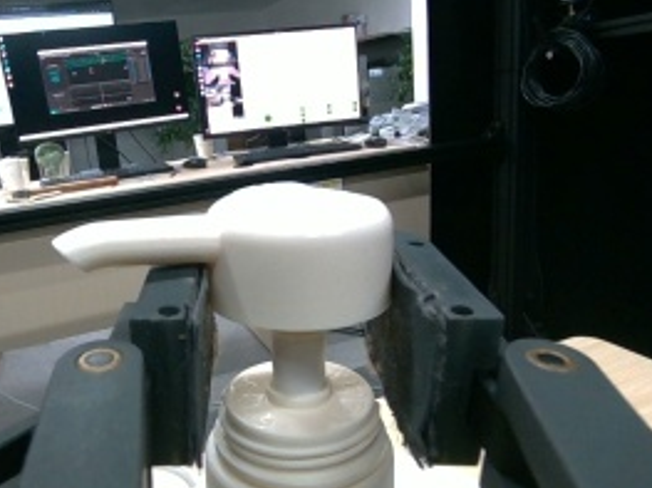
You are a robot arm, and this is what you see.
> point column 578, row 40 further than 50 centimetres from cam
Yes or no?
Yes.
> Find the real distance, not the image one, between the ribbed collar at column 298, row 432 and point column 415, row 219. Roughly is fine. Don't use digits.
One hundred eighty-seven centimetres.
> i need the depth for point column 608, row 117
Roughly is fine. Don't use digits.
One hundred twenty-eight centimetres.
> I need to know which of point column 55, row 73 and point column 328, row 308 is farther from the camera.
Point column 55, row 73.
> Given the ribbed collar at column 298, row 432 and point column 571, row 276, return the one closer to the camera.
The ribbed collar at column 298, row 432.
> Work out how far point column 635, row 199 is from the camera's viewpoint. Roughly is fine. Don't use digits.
One hundred twenty-nine centimetres.
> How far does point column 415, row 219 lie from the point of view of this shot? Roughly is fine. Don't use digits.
One hundred ninety-three centimetres.
